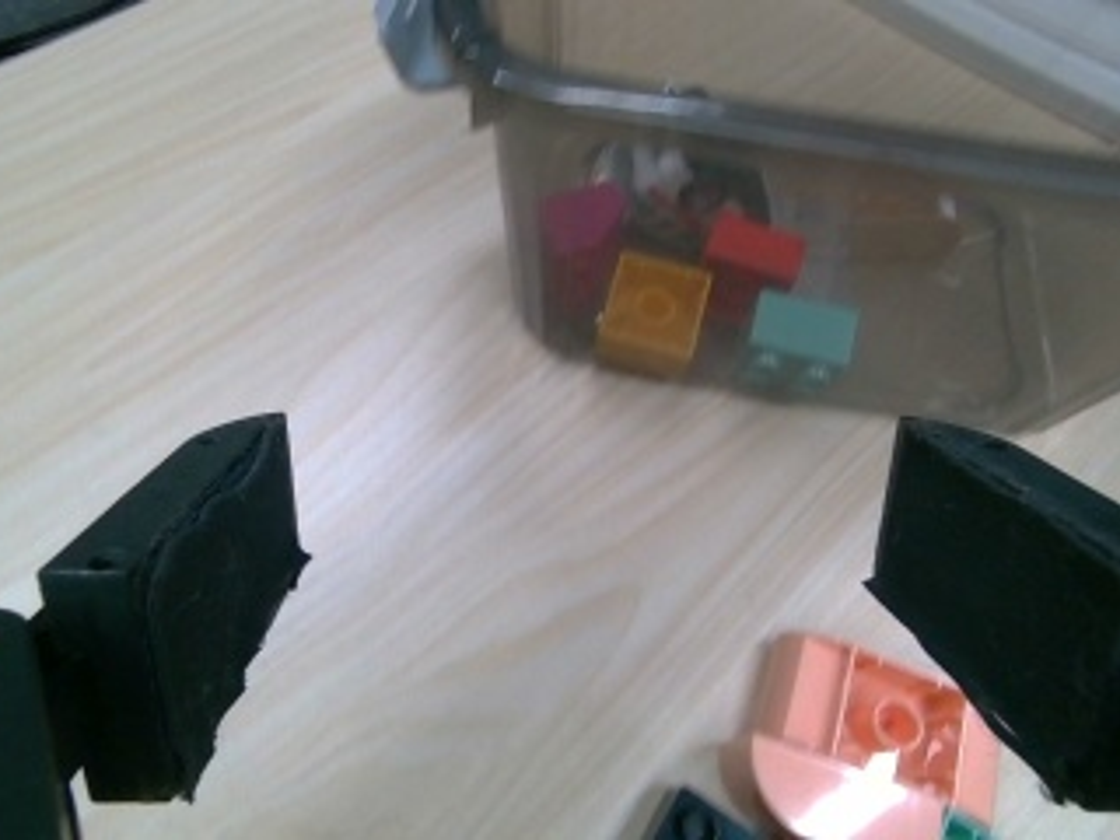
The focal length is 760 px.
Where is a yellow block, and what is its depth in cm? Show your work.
Pixel: (659, 292)
Endpoints: (608, 305), (696, 327)
Size in pixels = √((696 − 608)² + (327 − 305)²) = 91 px
Actual size ≈ 2.8 cm
Depth = focal length × actual size ÷ size in pixels = 760 × 2.8 ÷ 91 = 23.4 cm
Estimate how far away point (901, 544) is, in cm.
9.1
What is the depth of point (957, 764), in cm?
19.6
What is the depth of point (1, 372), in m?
0.272
